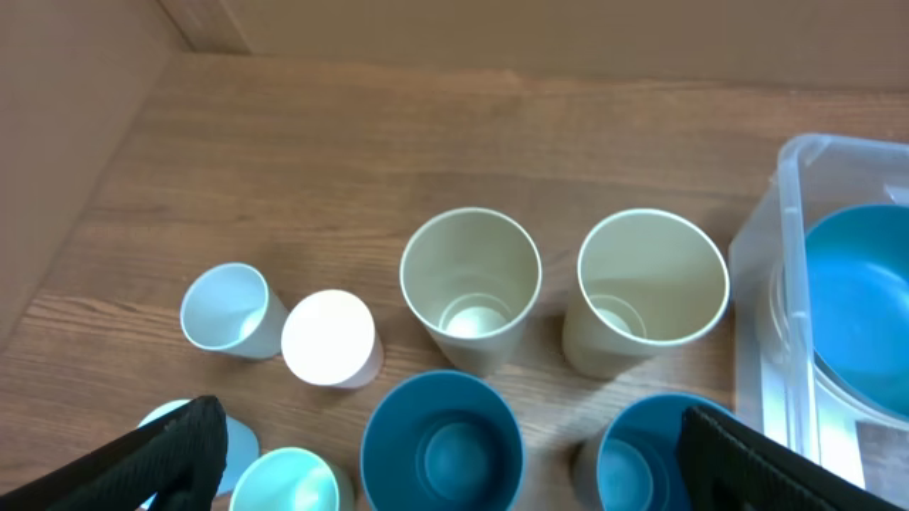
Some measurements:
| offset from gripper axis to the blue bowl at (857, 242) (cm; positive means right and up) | (34, -9) |
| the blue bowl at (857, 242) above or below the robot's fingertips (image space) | above |
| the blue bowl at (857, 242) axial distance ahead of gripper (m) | 0.28 |
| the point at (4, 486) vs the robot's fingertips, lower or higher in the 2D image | lower |
